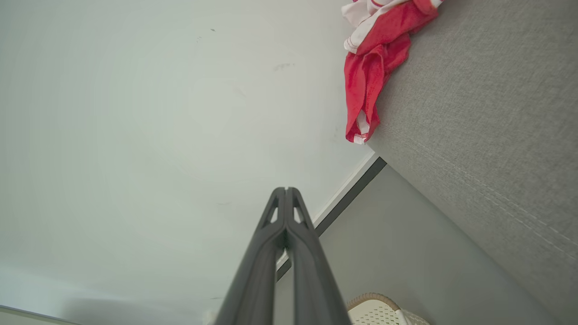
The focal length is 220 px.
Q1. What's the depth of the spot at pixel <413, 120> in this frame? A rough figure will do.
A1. About 237 mm.

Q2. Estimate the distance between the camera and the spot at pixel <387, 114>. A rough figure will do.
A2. About 283 mm.

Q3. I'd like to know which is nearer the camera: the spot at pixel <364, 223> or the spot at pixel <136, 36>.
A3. The spot at pixel <136, 36>.

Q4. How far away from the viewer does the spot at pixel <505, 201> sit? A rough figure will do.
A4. About 151 mm.

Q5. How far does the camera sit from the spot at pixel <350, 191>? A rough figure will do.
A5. About 725 mm.

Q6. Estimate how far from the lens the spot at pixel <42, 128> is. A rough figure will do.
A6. About 501 mm.

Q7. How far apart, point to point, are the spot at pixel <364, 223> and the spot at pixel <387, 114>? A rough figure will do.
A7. About 462 mm.

